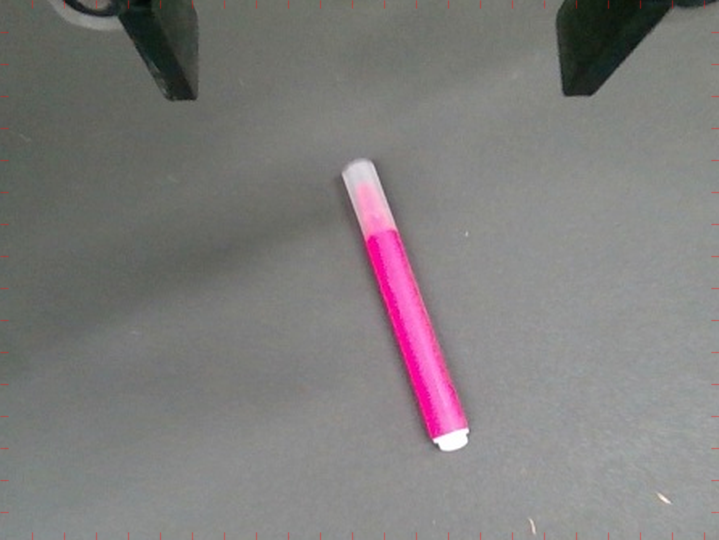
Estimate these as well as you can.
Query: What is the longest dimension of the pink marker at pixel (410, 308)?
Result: 0.137 meters
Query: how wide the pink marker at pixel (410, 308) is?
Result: 0.017 meters
